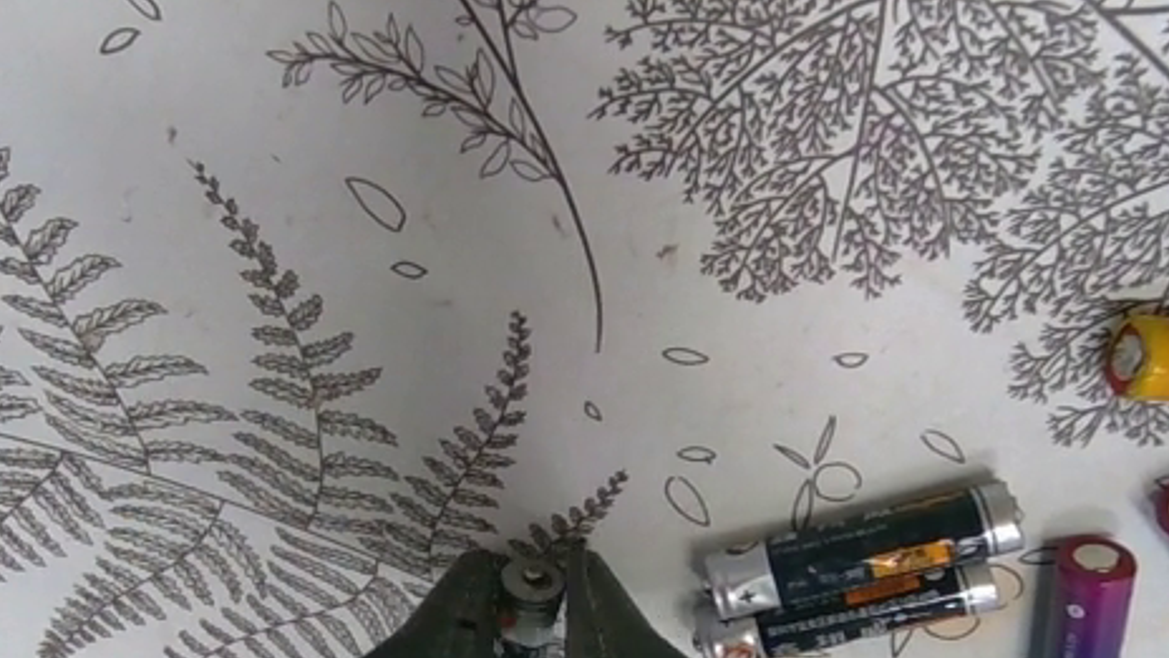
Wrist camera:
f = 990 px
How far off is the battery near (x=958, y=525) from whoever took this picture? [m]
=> I'd say 0.133 metres.
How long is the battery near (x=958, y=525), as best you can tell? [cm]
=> Best guess, 4.3 centimetres.
